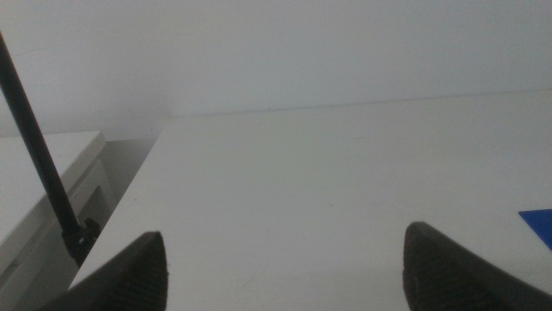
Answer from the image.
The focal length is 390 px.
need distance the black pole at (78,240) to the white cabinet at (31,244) 1.9 inches
